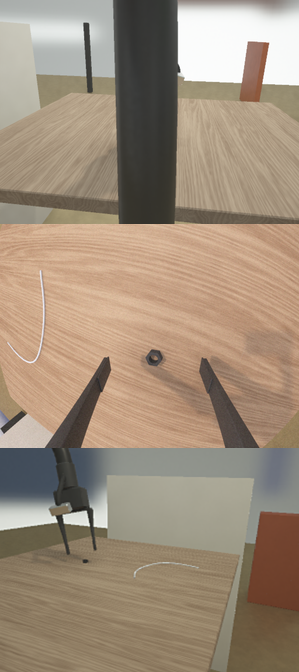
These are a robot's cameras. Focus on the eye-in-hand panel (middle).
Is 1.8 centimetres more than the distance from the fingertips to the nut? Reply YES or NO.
NO
